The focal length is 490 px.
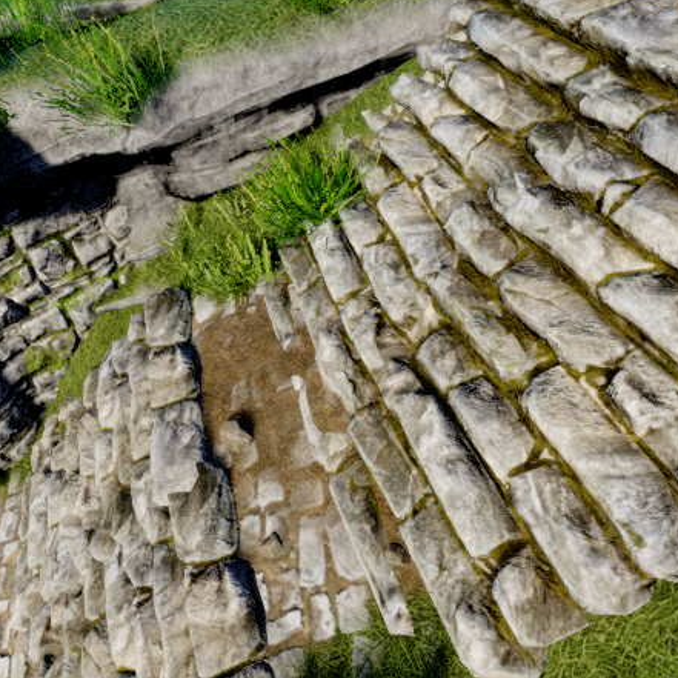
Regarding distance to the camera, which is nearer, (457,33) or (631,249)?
(631,249)

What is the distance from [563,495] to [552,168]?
2.06 meters

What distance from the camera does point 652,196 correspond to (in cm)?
300

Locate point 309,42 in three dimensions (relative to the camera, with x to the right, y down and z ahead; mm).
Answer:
(-286, -2692, 4433)

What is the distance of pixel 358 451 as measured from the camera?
3623mm

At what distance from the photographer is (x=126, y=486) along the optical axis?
4.61 m

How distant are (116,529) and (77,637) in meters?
1.08

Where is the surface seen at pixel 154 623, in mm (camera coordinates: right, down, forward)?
(-1474, 2250, 3781)

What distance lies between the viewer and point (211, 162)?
5.24 m

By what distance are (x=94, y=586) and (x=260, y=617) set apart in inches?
81.8

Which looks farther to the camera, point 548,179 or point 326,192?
point 326,192

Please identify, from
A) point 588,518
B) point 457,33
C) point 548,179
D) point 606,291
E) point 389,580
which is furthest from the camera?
point 457,33

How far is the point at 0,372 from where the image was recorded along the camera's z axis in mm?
6081

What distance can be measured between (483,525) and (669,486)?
36.7 inches

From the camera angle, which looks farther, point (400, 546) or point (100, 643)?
point (100, 643)

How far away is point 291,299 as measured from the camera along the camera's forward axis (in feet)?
16.1

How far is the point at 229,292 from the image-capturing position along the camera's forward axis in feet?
16.1

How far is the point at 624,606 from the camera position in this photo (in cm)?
248

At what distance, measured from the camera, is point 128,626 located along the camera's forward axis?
3.97 meters

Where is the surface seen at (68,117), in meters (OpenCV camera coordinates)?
(-2.71, -2.21, 4.63)

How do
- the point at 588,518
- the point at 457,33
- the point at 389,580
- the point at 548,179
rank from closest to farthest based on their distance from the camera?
the point at 588,518 < the point at 389,580 < the point at 548,179 < the point at 457,33

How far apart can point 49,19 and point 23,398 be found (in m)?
4.72

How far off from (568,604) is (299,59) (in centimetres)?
459
